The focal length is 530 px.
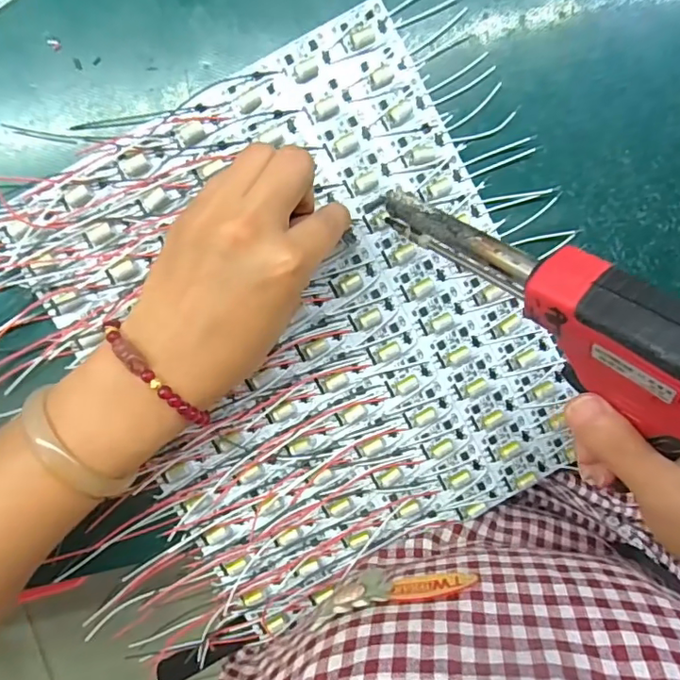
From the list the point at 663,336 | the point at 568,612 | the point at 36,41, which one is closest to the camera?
the point at 663,336

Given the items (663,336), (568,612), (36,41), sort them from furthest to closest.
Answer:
(36,41) > (568,612) > (663,336)

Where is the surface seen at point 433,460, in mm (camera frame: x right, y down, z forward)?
(57, 74, 322)

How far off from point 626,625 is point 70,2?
1.291 feet

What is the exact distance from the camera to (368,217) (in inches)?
12.02

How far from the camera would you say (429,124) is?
301 mm

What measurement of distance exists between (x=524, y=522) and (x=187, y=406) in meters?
0.218

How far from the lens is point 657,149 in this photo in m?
0.308

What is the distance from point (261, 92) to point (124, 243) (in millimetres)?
112

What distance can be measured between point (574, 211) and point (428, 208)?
0.118m

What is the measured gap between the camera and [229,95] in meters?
0.294

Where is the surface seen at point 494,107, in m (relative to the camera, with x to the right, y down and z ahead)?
(0.088, -0.132, 0.301)

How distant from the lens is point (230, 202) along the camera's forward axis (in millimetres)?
228

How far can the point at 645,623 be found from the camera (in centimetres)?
20.4

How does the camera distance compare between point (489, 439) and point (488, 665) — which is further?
point (489, 439)

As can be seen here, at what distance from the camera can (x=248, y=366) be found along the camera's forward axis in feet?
0.815

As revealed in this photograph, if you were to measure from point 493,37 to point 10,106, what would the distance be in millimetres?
265

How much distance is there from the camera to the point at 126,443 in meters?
0.238

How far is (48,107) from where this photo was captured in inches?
11.45

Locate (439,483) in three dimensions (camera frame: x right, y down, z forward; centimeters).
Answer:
(6.2, 8.8, 32.5)

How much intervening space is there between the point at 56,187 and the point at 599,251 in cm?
31.0

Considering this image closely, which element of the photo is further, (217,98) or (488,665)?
(217,98)

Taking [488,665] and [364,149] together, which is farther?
[364,149]
